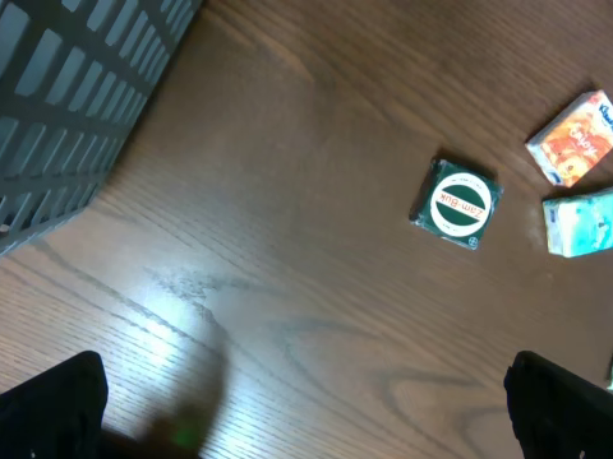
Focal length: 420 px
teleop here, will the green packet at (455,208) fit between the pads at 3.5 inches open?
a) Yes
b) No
a) Yes
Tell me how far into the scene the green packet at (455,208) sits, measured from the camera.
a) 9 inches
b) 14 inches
b) 14 inches
